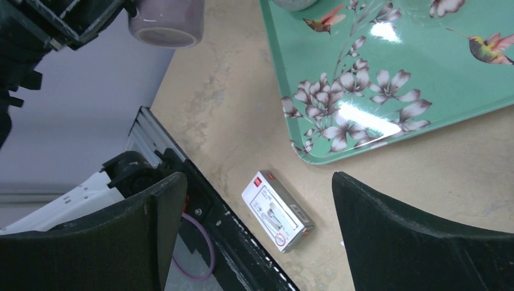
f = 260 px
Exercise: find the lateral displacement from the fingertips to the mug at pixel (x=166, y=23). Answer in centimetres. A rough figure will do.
10 to the left
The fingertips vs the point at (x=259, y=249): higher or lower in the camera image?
higher
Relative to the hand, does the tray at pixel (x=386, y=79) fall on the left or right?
right
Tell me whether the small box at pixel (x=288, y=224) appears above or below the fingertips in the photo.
below
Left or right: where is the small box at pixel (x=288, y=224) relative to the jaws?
right
